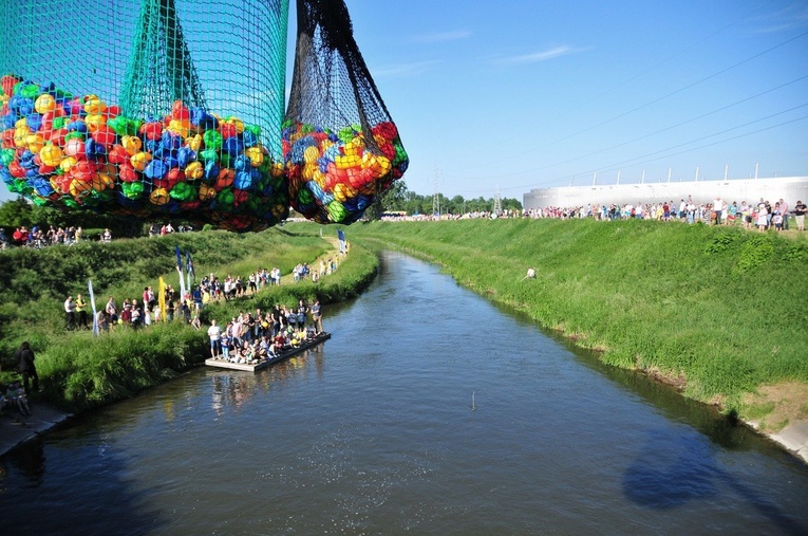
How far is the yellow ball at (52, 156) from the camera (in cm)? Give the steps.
Opposite edges: (39, 155), (63, 155)
Actual span: about 12.6 cm
Span in pixels = 63 - 39 = 24 px
Focal length: about 640 px
Distance from the camera = focal length * actual span / span in pixels = 640 * 12.6 / 24 = 336.0 cm
